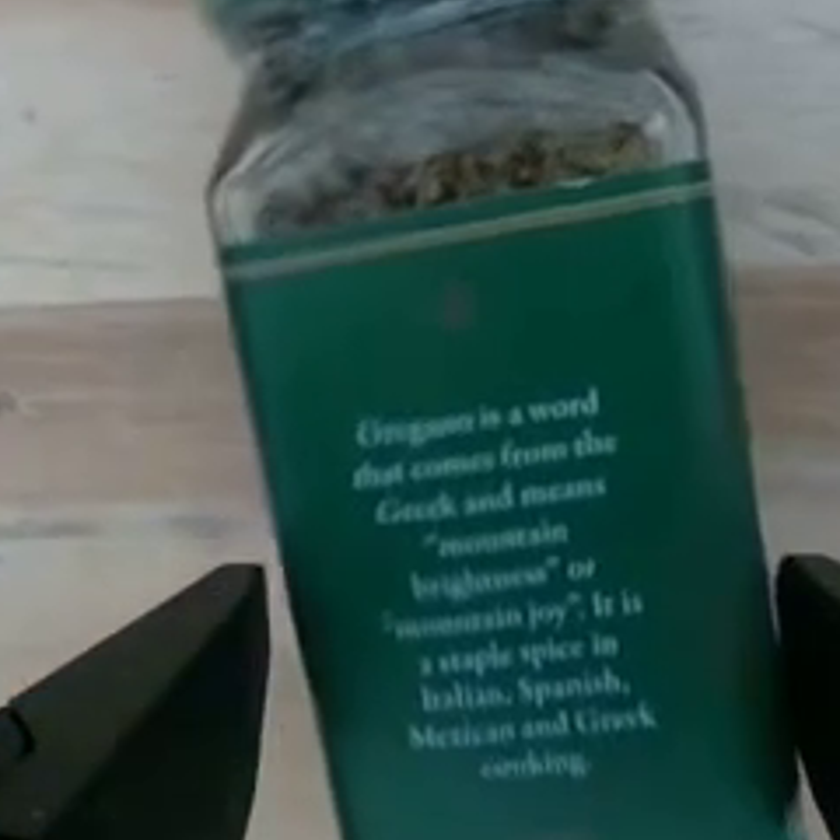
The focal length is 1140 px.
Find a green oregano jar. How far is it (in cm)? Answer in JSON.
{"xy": [498, 386], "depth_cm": 9.3}
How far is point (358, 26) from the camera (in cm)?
9.4
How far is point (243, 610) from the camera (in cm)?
9.5
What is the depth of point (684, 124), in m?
0.092
